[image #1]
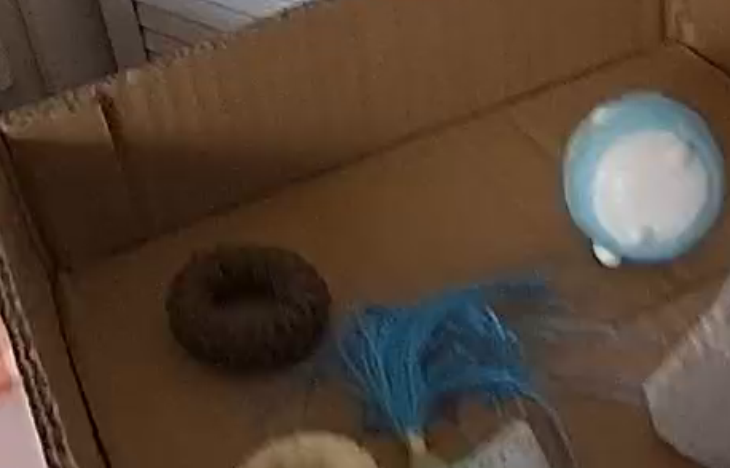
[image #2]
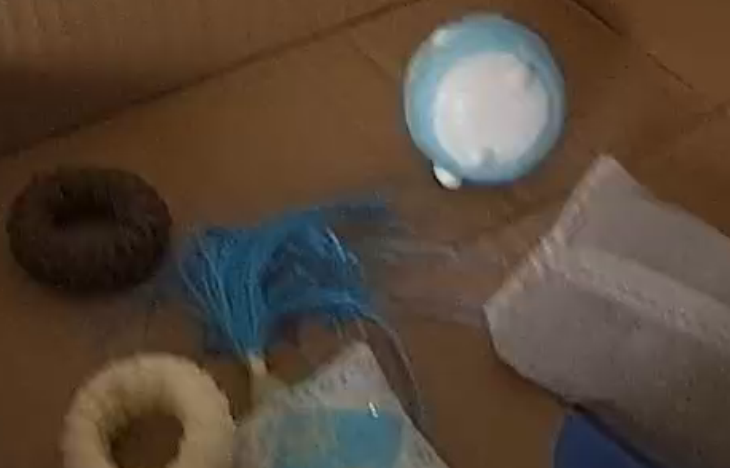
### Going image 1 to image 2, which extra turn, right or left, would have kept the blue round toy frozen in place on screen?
left

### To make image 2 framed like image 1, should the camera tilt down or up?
up

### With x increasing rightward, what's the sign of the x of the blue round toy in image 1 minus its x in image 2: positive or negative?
positive

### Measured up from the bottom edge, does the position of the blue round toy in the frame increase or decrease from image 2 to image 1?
decrease

